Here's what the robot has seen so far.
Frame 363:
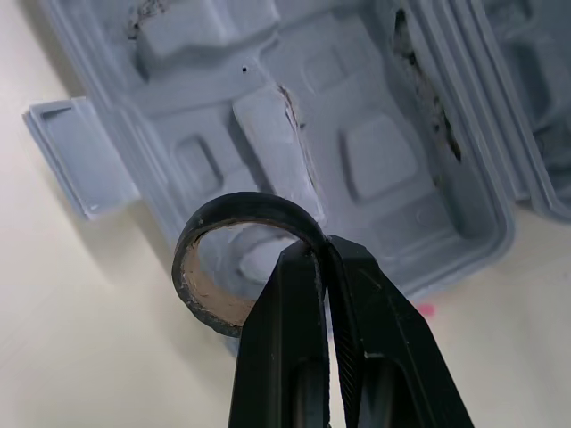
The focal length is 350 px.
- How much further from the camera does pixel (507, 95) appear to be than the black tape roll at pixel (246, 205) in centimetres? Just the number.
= 3.8
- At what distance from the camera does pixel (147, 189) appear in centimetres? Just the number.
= 11.8
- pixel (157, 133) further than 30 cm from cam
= no
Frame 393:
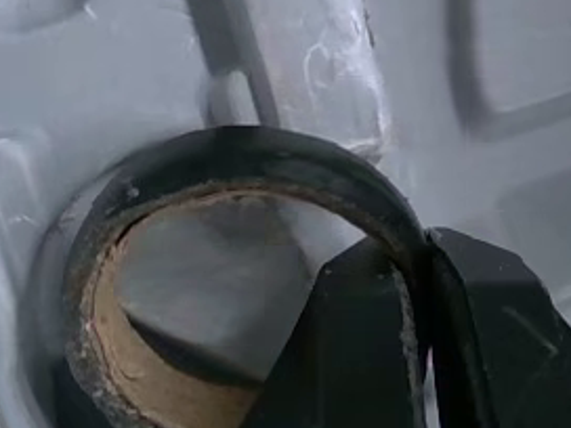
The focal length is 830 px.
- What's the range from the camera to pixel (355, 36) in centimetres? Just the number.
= 9.3
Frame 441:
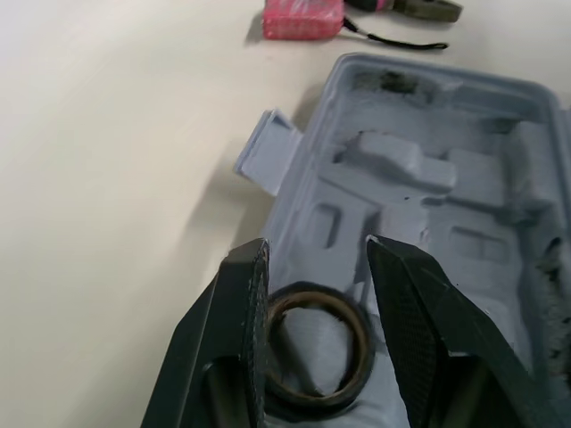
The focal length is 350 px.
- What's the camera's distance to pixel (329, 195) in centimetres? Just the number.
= 15.6
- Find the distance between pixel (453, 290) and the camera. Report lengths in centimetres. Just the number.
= 6.9
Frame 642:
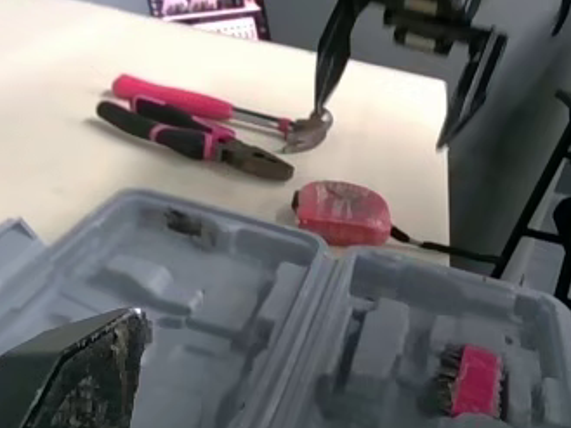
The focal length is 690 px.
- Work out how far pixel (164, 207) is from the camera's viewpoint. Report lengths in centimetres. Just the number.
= 35.7
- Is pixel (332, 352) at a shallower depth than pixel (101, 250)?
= yes
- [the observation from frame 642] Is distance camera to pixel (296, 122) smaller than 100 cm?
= yes
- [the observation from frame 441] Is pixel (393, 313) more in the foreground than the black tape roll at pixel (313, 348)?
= yes
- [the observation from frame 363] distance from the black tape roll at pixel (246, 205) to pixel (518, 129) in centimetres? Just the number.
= 10.2
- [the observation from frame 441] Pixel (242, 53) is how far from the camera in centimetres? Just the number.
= 23.9
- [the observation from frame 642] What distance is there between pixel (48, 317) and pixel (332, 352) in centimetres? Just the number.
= 11.2
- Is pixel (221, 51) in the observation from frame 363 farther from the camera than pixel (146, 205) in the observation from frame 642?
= no
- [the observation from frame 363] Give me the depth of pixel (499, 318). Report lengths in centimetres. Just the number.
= 14.4
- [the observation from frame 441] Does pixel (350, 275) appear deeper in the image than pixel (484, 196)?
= no
